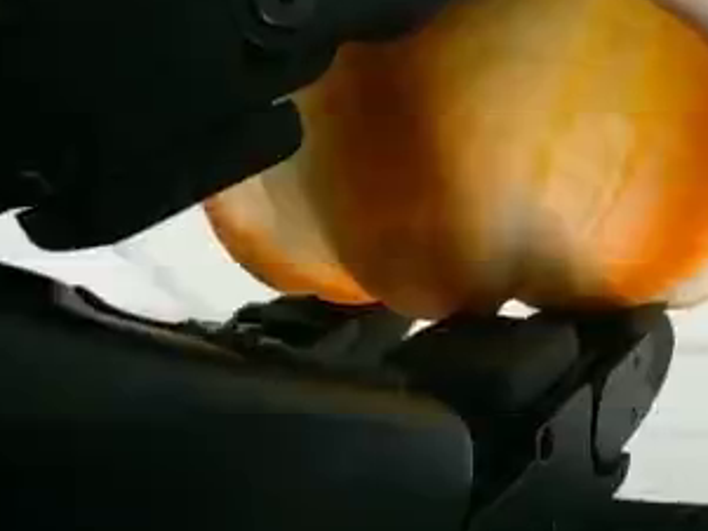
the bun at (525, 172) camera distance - 0.12 metres
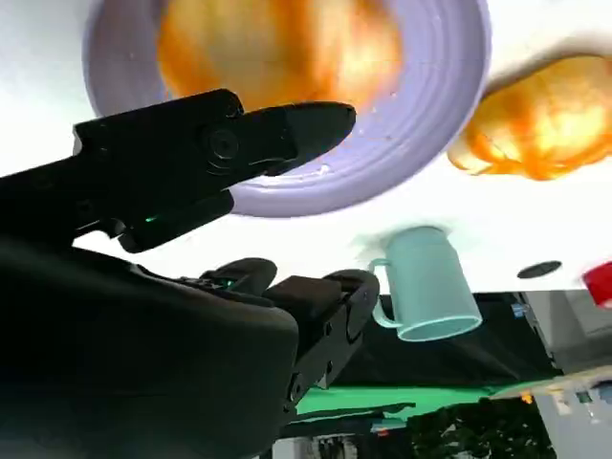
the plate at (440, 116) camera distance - 0.22 metres
